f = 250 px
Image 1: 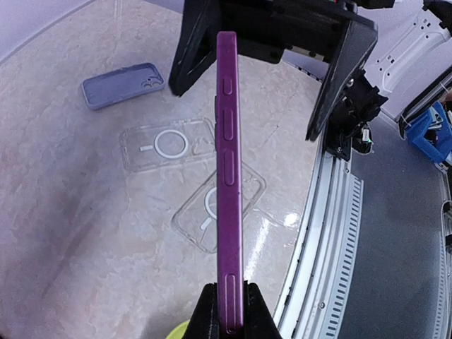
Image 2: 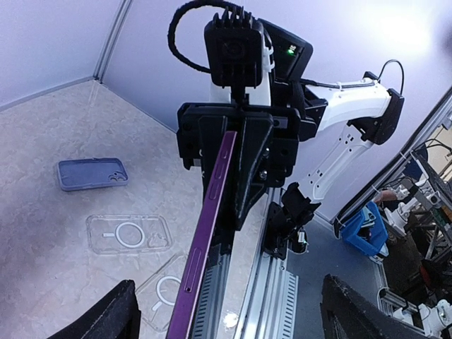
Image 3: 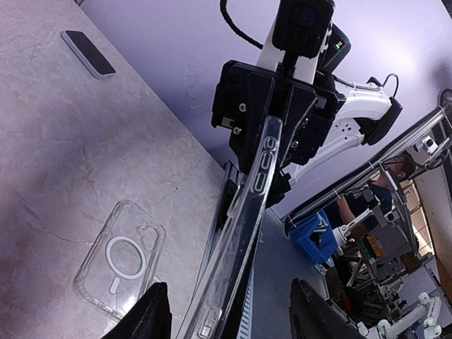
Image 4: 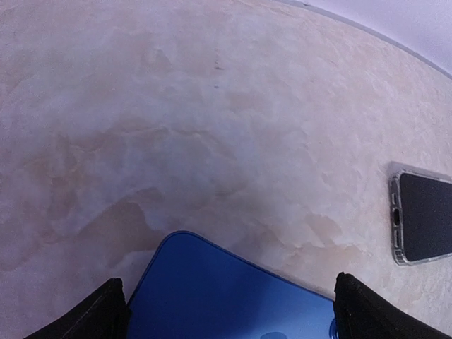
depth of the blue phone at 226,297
10.7 centimetres
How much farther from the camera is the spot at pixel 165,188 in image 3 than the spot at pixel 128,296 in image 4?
31.7 centimetres
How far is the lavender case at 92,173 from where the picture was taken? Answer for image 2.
46.7 centimetres
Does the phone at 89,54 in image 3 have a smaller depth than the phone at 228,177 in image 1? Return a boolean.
false
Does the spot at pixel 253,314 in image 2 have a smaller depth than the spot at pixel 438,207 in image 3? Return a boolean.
true
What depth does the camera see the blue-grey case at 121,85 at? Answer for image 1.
41.7 centimetres
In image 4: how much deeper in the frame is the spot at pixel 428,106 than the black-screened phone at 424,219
7.3 centimetres
